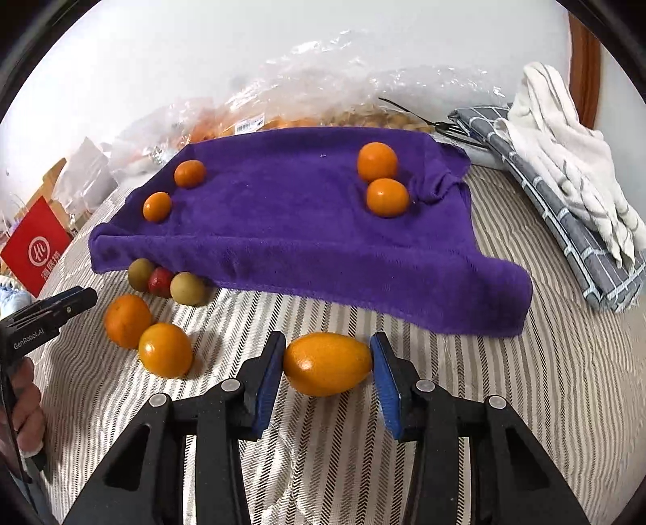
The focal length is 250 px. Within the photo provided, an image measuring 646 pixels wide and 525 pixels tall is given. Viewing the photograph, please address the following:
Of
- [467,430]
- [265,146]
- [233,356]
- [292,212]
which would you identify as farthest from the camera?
[265,146]

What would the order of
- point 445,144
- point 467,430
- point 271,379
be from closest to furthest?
point 467,430 → point 271,379 → point 445,144

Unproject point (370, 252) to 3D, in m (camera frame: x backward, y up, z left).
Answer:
(-0.126, 0.012, -0.022)

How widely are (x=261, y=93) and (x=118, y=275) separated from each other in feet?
1.089

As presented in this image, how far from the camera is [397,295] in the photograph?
133mm

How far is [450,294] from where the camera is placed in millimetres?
121

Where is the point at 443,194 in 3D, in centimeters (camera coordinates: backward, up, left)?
(-16.5, 5.9, -8.6)

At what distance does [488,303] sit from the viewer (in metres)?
0.119

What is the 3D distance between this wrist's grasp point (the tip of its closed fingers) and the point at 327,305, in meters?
0.028

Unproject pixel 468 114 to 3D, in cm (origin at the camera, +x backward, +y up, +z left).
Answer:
(-24.1, 21.2, -18.7)

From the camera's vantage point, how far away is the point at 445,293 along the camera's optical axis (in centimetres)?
12.1

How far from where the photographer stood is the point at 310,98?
12.05 inches

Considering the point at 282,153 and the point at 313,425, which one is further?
the point at 282,153

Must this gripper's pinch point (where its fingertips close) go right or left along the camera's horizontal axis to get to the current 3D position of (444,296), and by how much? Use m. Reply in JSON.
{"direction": "right", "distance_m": 0.061}

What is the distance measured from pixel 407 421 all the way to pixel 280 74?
46.4 cm

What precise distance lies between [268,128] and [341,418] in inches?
14.41

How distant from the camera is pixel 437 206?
0.547ft

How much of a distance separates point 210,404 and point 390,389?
0.199 feet

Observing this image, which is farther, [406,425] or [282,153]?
[282,153]

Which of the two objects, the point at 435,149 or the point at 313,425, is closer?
the point at 313,425

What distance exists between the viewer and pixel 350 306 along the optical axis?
15.0 cm

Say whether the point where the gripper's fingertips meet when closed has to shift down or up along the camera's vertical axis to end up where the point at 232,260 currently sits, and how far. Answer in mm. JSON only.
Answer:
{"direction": "up", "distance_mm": 45}

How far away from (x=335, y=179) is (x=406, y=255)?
141mm

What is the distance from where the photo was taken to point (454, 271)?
11.7 centimetres

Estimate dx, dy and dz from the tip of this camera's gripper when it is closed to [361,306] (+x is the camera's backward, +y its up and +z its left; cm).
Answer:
(-1.8, 1.7, -1.9)

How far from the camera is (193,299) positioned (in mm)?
150

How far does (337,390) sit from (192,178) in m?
0.281
